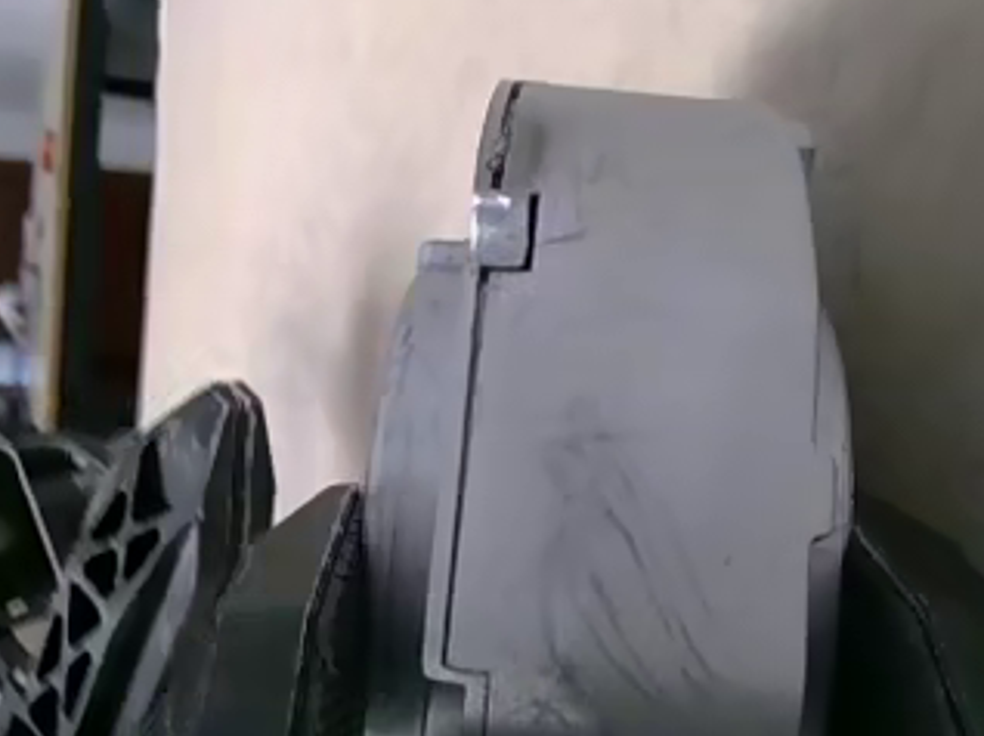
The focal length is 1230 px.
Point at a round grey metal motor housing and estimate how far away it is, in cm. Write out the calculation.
Location: (611, 468)
Endpoints: (365, 549), (832, 599)
Size in pixels = √((832 - 365)² + (599 - 549)²) = 470 px
Real size ≈ 3.2 cm
Distance from the camera = focal length · real size / size in pixels = 1230 · 3.2 / 470 = 8.4 cm
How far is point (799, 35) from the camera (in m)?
0.138
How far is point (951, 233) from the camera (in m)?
0.113
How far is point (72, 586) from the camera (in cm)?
18.9
